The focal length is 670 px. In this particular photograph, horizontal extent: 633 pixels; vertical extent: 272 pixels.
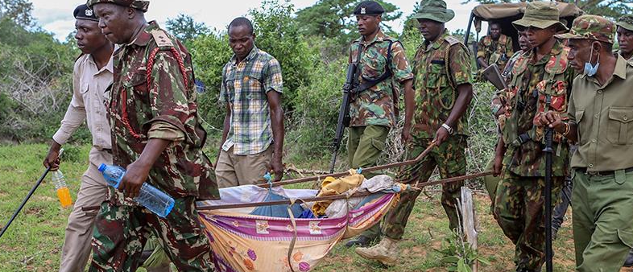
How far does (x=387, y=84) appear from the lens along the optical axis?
216 inches

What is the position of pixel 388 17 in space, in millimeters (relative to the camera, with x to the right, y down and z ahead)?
(1749, -2882, 16235)

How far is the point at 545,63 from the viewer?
4.26m

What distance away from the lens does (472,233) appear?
346 cm

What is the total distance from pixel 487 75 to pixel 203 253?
2.82 metres

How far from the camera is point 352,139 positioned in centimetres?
561

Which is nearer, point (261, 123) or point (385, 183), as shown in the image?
point (385, 183)

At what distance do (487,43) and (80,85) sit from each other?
5.76m

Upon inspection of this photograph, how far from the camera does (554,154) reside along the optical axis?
4.25 meters

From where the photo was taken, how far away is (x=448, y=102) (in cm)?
509

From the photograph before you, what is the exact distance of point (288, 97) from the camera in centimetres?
1004

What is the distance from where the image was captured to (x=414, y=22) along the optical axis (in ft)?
41.7

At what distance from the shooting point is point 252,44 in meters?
5.18

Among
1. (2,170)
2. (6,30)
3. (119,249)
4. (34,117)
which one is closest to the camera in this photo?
(119,249)

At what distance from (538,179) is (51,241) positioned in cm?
393

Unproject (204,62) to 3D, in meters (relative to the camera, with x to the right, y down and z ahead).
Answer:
(-1.68, -1.11, 10.09)

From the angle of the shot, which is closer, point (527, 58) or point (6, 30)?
point (527, 58)

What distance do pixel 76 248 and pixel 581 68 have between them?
3014 millimetres

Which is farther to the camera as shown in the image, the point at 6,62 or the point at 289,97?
the point at 6,62

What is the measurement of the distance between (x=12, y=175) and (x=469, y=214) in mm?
6570

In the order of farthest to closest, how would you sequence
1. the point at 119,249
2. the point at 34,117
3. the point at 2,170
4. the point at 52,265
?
the point at 34,117
the point at 2,170
the point at 52,265
the point at 119,249

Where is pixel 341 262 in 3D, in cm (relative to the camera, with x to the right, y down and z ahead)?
(19, 98, 519)

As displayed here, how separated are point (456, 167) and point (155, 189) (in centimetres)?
264
